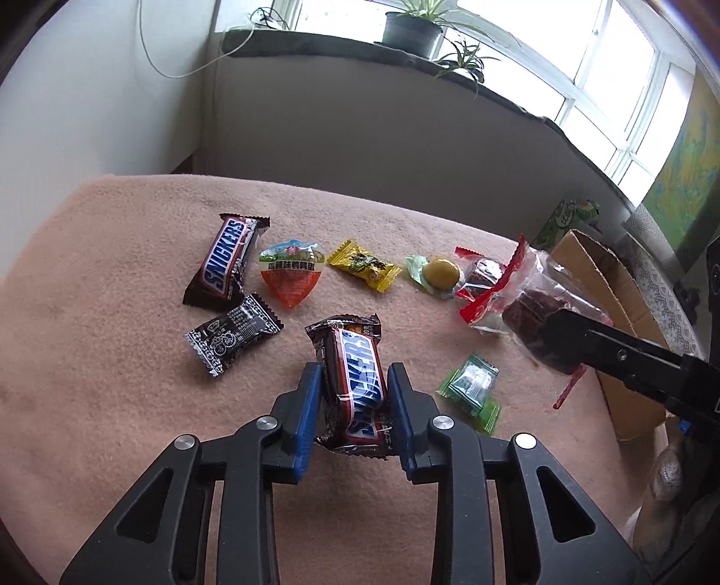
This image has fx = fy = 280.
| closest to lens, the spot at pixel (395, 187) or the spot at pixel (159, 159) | the spot at pixel (159, 159) |
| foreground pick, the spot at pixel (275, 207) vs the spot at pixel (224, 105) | the spot at pixel (275, 207) |
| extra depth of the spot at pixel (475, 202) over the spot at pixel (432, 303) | 0.53 m |
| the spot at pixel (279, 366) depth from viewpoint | 0.14 m |
